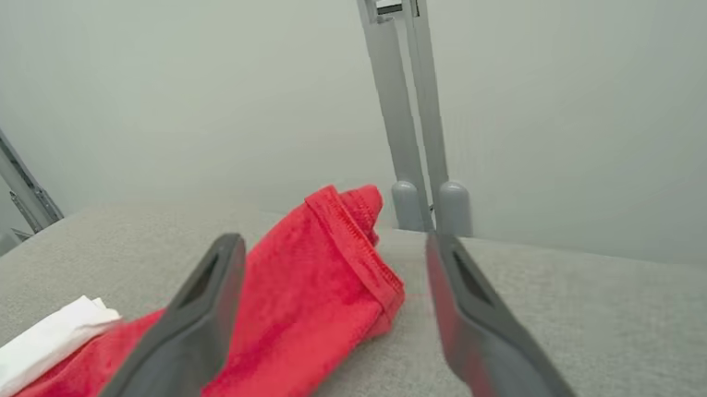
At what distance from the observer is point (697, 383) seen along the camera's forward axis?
0.224 meters

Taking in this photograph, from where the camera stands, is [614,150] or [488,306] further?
[614,150]

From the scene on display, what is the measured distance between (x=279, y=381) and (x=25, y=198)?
4.192 ft

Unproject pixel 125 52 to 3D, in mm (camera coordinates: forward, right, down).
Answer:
(771, -398, -257)

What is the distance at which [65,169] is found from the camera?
1073 mm

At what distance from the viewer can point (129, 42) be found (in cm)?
75.5

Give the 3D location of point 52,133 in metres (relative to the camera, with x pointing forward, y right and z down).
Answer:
(1.007, -0.700, -0.153)

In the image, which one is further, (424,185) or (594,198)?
(424,185)

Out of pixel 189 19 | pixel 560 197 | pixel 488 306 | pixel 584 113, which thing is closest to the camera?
pixel 488 306

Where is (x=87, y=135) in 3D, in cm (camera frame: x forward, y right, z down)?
(95.4, -58.0, -13.9)

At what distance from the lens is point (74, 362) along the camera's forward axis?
0.260 metres

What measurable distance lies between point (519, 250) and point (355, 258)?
14.1cm

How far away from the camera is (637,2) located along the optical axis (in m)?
0.447

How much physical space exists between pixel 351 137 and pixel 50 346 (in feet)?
1.605

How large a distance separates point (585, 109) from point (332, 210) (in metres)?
0.368

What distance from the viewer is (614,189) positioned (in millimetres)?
560

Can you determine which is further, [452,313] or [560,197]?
[560,197]

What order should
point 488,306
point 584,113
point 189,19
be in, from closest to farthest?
point 488,306, point 584,113, point 189,19

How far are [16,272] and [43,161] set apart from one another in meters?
0.751

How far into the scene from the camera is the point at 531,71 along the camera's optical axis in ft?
1.728

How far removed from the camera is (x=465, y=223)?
0.685m

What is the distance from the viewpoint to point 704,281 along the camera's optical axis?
28.6 centimetres

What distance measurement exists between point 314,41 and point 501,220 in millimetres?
360
